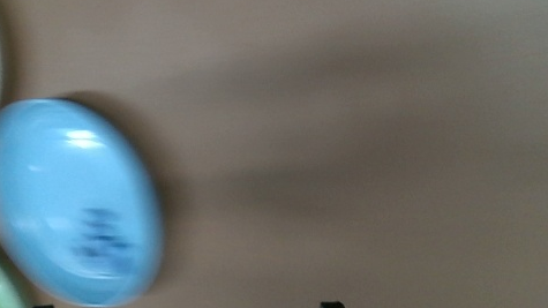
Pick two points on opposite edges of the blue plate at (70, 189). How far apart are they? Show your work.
Physical size ≈ 19.5 cm
Edge pixels: (53, 99), (94, 305)
Size in the image = √((94 − 53)² + (305 − 99)²) = 210 px
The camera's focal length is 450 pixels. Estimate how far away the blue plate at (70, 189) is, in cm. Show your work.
Depth = focal length × physical size / size in the image = 450 × 19.5 / 210 = 41.8 cm
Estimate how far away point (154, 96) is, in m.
0.35
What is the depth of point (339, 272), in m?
0.31
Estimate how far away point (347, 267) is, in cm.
30.9
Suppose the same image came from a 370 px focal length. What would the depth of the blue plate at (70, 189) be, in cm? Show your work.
Depth = focal length × physical size / size in the image = 370 × 19.5 / 210 = 34.4 cm
